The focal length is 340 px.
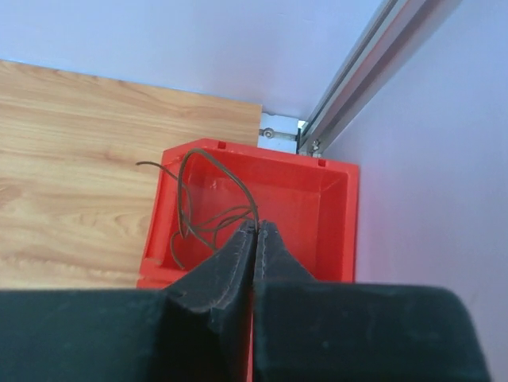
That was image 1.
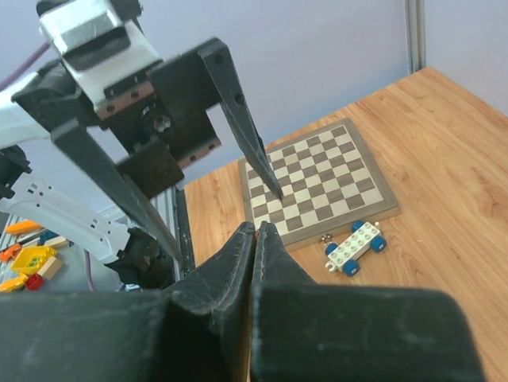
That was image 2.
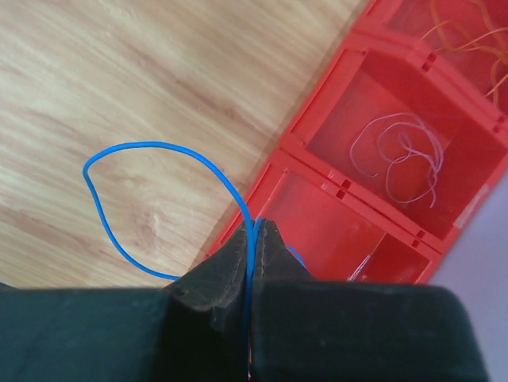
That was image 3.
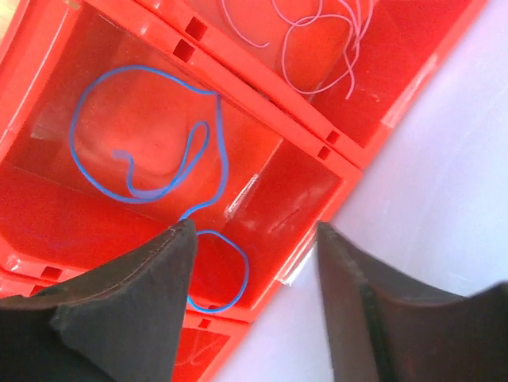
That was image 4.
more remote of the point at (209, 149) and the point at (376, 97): point at (209, 149)
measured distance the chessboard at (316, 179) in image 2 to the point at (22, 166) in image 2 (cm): 51
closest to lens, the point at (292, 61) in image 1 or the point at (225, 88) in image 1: point at (292, 61) in image 1
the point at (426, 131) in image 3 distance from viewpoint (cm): 36
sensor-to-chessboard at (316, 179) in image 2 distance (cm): 71
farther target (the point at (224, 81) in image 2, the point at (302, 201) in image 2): point at (302, 201) in image 2
